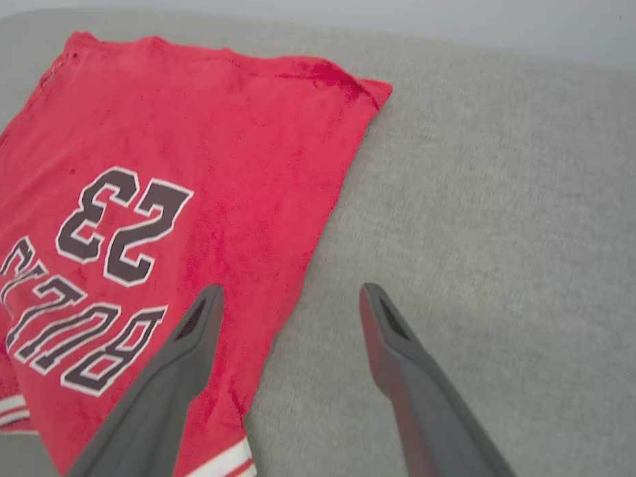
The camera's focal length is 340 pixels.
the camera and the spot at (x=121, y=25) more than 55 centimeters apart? No
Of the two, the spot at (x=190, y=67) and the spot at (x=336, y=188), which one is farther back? The spot at (x=190, y=67)
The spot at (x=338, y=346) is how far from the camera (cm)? 21.0 centimeters
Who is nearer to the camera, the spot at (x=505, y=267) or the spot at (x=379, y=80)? The spot at (x=505, y=267)
